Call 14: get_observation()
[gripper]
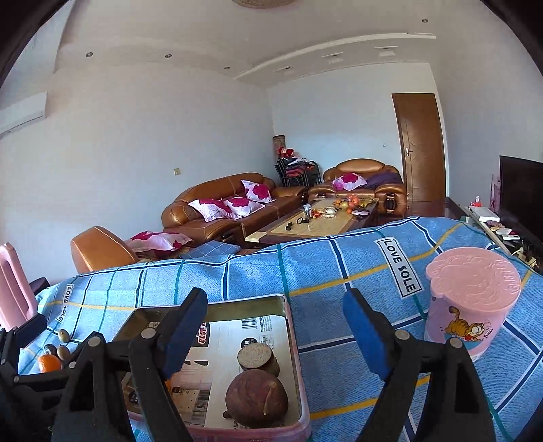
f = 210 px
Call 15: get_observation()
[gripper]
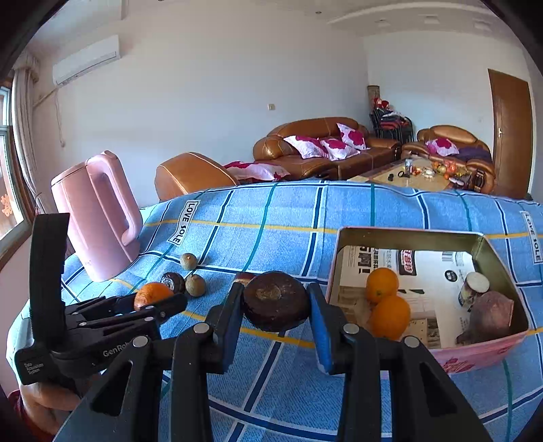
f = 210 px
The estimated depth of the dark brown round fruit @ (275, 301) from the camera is 0.1 meters.
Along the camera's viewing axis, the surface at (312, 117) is 2.7 meters out.
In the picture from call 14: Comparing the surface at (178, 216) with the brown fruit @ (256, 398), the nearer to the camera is the brown fruit @ (256, 398).
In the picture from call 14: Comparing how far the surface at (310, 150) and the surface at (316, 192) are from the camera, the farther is the surface at (310, 150).
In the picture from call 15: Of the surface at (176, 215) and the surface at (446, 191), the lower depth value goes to the surface at (446, 191).
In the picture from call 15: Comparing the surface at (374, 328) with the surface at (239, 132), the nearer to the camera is the surface at (374, 328).
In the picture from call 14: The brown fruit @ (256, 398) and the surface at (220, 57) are 3.7 meters apart.
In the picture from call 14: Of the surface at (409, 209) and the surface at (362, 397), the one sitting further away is the surface at (409, 209).
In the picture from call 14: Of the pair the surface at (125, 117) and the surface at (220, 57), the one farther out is the surface at (220, 57).
